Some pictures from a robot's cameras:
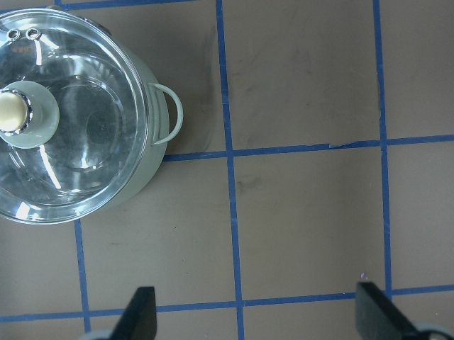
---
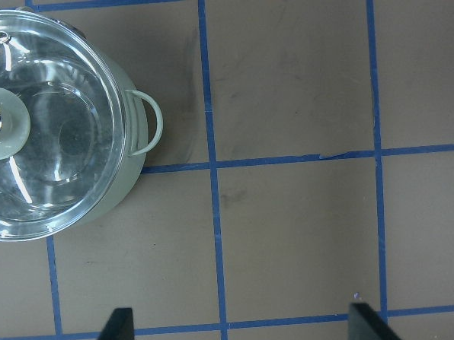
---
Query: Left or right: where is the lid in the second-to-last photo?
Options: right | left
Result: left
